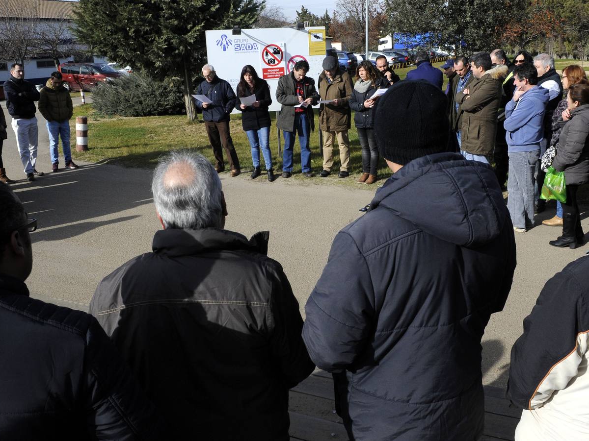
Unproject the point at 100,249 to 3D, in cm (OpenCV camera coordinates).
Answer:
(-250, 37, 746)

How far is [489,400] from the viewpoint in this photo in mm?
3573

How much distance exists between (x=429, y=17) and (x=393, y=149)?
17.1m

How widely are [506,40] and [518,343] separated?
24.1m

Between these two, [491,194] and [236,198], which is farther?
[236,198]

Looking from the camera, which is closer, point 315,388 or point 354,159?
point 315,388

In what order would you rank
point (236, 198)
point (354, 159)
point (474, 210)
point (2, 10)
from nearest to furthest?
point (474, 210)
point (236, 198)
point (354, 159)
point (2, 10)

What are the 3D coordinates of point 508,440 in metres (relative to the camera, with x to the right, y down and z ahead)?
(1.14, 1.17, 3.16)

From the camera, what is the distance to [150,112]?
20830 millimetres

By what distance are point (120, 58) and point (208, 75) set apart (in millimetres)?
8919

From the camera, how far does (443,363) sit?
7.14ft

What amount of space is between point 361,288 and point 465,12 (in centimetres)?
1755

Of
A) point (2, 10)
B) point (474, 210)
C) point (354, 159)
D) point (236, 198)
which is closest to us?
point (474, 210)

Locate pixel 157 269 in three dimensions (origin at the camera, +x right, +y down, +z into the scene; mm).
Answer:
(-519, 186, 2211)

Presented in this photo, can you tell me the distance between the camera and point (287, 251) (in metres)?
7.06

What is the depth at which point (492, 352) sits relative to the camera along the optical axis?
15.2 feet

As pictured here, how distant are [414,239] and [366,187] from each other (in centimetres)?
757

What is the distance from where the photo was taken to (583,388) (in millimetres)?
2026

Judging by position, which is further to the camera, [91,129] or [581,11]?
[581,11]

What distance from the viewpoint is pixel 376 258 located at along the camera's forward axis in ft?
6.68

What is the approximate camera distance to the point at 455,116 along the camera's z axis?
964cm

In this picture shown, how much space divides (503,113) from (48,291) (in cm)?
640

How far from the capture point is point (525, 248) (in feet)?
22.4
